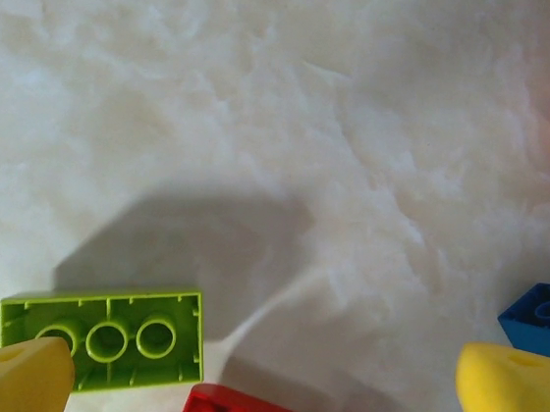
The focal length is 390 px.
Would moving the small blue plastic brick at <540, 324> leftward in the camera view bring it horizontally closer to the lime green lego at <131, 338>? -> Yes
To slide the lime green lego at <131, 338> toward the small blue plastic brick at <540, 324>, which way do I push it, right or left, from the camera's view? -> Right
